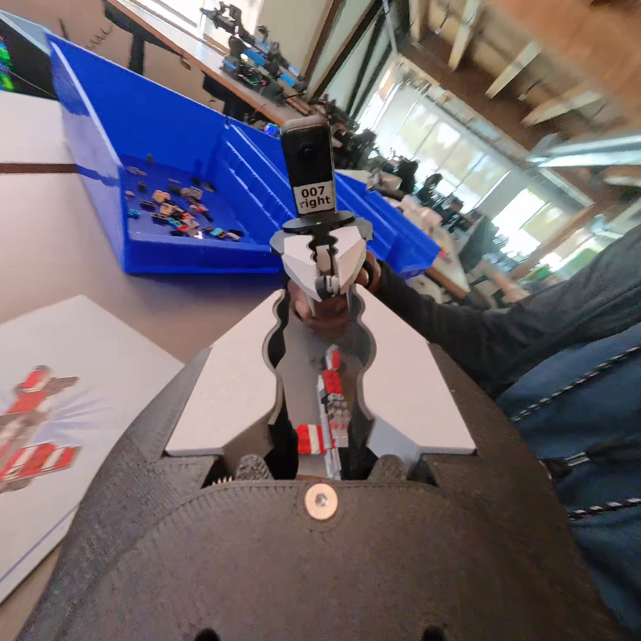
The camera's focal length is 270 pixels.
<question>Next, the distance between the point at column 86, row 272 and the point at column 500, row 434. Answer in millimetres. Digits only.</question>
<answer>309</answer>
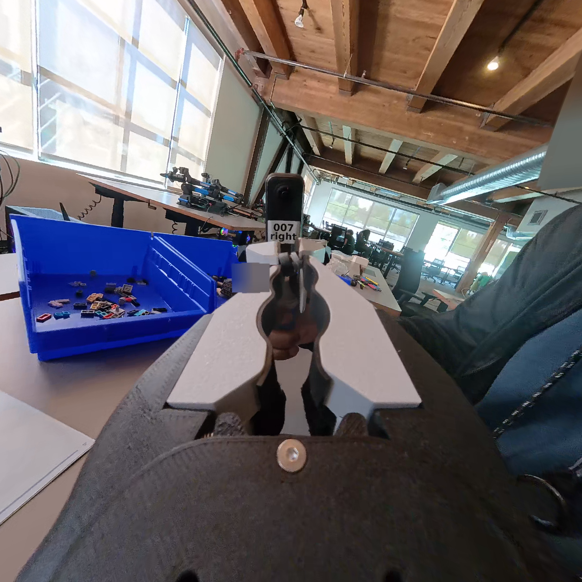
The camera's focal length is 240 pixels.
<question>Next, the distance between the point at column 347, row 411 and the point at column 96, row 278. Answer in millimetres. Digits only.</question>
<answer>597</answer>
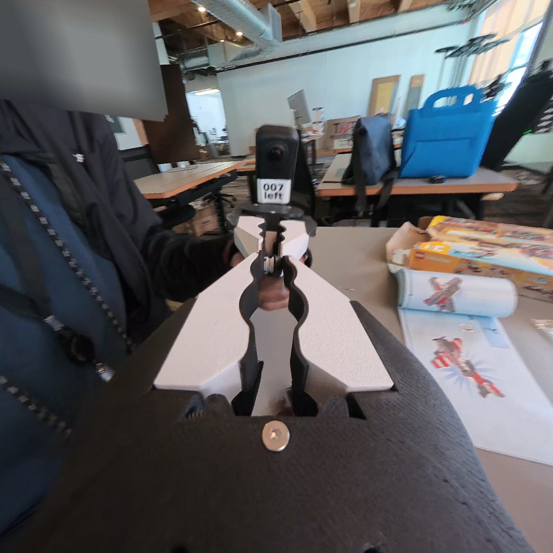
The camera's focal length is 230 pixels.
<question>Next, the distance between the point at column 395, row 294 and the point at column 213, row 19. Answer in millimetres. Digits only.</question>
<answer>6813</answer>
